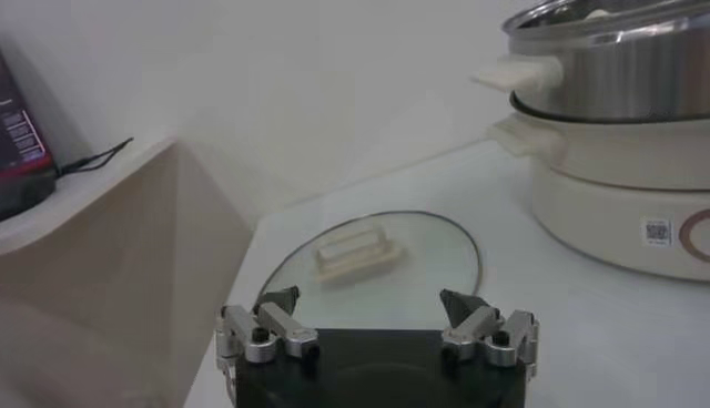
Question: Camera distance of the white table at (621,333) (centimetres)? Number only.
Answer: 28.0

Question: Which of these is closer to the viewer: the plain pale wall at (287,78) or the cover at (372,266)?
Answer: cover

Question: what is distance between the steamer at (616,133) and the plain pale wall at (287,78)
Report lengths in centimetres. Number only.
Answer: 48.6

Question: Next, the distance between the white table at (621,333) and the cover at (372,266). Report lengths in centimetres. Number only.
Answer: 23.9

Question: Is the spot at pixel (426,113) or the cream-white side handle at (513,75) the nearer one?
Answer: cream-white side handle at (513,75)

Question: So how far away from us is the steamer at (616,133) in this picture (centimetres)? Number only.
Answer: 26.1

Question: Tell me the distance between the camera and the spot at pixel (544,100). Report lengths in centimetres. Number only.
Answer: 30.4

